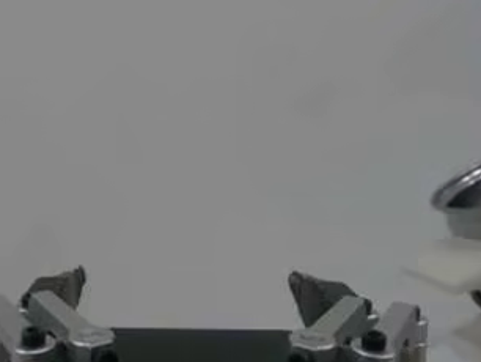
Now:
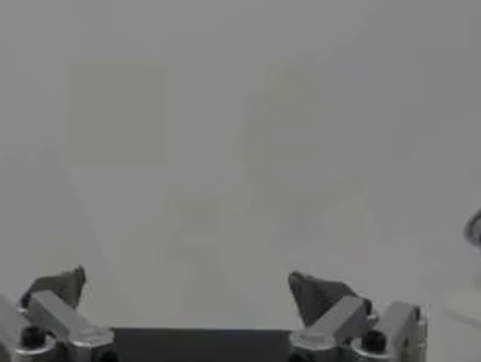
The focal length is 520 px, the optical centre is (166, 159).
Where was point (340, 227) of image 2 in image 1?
[318, 199]
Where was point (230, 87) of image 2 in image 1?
[216, 57]
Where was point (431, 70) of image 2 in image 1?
[415, 47]
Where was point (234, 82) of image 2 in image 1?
[221, 53]
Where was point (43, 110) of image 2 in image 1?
[29, 74]
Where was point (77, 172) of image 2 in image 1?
[62, 137]
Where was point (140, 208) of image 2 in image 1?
[123, 174]
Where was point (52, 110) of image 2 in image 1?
[39, 75]
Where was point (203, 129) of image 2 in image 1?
[188, 98]
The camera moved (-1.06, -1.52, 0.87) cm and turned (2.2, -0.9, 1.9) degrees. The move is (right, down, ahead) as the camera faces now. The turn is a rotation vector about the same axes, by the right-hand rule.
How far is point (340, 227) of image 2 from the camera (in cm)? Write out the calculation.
Match in image 1: (318, 199)
Lens distortion: small
Corrected for the turn = (318, 199) rotated by (-2.2, 0.9, -1.9) degrees = (329, 214)
Parallax in y = 214 - 227 = -13 px
Pixels from centre = 214 - 159 = 55 px
Depth = (focal length * move down - pixels from centre * move ahead) / parallax = (520 * (-1.52) - 55 * 0.87) / (-13) = (-790.4 - 47.85) / (-13) = -838.25 / (-13) = 64.5 cm
